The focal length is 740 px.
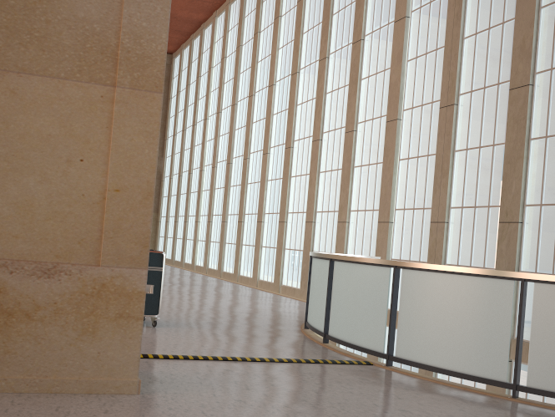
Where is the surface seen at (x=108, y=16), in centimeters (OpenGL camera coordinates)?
(-195, 220, -851)

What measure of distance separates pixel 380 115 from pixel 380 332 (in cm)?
1540

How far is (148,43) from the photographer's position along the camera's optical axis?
8.63m

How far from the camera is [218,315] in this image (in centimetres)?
1820

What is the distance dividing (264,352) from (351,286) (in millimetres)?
2046

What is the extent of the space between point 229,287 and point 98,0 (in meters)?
22.0

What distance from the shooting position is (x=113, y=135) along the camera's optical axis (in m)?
8.47

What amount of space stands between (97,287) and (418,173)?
55.6 feet

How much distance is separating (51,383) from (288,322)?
10.1m

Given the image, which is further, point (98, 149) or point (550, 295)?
point (550, 295)

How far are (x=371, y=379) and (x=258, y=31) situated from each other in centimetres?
3259

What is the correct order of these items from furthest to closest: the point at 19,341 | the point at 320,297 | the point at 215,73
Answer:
the point at 215,73
the point at 320,297
the point at 19,341

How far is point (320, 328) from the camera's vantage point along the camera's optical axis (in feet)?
48.8

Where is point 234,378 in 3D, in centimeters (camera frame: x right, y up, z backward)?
(-58, -232, -1005)

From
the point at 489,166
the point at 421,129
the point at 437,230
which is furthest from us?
the point at 421,129

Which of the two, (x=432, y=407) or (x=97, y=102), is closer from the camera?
(x=97, y=102)

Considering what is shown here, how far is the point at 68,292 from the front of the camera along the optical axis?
8.26 metres

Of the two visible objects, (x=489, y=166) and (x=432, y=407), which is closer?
(x=432, y=407)

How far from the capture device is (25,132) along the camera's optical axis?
321 inches

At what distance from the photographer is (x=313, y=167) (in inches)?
1249

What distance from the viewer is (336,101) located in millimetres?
30468

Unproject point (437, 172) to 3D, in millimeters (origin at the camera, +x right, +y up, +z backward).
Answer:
(4852, 1082, -22536)

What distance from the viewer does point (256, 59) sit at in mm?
40895
